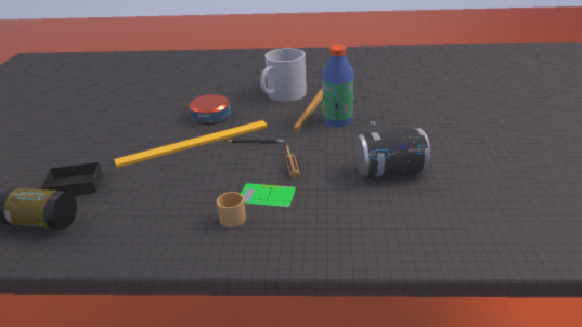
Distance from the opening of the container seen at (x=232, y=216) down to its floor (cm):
2.8
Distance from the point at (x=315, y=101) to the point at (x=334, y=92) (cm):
12.7
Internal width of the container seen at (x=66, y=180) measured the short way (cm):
6.0
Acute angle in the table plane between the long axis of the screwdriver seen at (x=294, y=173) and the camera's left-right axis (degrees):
82
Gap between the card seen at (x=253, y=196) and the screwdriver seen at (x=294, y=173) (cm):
2.0
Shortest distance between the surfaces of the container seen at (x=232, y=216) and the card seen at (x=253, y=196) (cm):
2.1
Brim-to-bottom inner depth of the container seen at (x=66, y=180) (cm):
2.2
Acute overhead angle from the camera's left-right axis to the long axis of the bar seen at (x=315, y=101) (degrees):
70
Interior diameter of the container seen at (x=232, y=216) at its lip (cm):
3.7
